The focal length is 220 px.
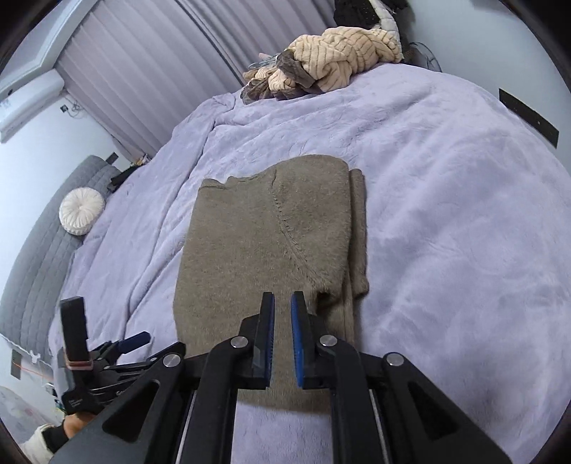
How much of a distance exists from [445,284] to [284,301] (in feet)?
0.422

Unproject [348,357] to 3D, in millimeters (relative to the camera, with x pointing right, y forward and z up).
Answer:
(24, 66, -40)

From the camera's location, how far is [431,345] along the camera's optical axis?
0.368 feet

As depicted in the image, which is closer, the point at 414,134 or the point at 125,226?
the point at 414,134

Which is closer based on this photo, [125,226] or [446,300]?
[446,300]

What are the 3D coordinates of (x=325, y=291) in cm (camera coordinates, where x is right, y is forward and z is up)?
(3.5, 16.4, -3.7)

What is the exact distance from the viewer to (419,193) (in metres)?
0.171

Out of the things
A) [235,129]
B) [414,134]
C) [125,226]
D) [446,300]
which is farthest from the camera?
[125,226]

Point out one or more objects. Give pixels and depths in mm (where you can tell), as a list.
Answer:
- grey quilted sofa (31, 250)
- folded olive-brown sweater (256, 250): 219 mm
- round white cushion (80, 212)

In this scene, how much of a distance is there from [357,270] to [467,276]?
3.70 inches

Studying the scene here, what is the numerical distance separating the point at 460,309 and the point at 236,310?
185 millimetres

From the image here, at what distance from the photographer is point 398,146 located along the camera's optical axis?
8.77 inches

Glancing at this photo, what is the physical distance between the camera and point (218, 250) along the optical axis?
24.1cm

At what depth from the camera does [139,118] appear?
149.0 cm

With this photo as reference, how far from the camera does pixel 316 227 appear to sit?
0.197m

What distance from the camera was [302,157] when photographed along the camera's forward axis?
257 mm

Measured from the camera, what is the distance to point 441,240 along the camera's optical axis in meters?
0.144

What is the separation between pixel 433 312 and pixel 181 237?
389 mm
